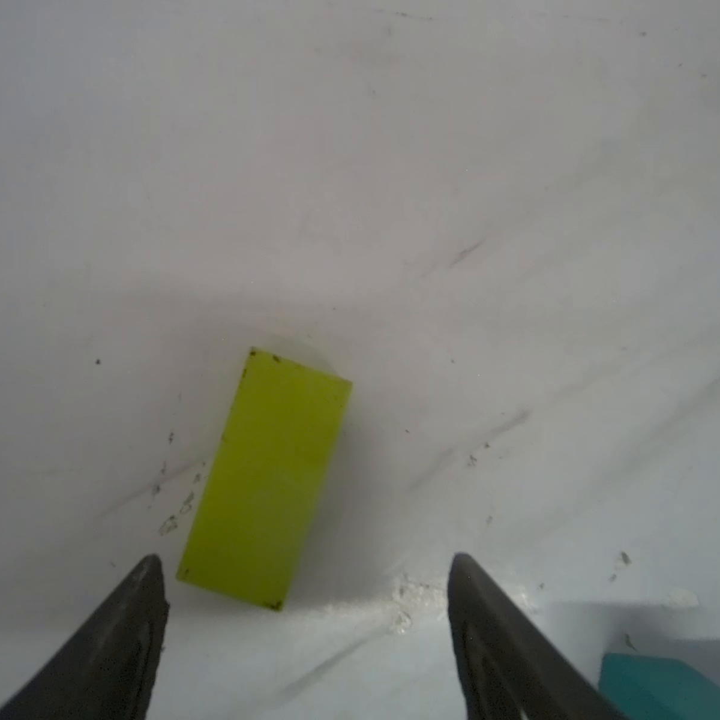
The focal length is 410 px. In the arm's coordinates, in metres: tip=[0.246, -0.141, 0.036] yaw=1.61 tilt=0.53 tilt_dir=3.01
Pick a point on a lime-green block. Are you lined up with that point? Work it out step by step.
Lime-green block: at (284, 423)
Spot straight below the gripper: (300, 558)
Error right in the picture ≈ -0.004 m
Error up in the picture ≈ 0.033 m
Picture right, in the arm's axes = (cos(yaw), sin(yaw)) = (cos(1.61), sin(1.61)) = (-0.039, 0.999)
Picture up, in the arm's axes = (-sin(yaw), cos(yaw)) = (-0.999, -0.039)
Move = error right * picture right + error up * picture up = -0.004 * (-0.039, 0.999) + 0.033 * (-0.999, -0.039) = (-0.033, -0.005) m
New position = tip + move = (0.246, -0.141) + (-0.033, -0.005) = (0.213, -0.146) m
Length of the move = sqrt((-0.033)^2 + (-0.005)^2) = 0.033 m
Lined up (within 0.02 m)? 0.033 >= 0.02, so no
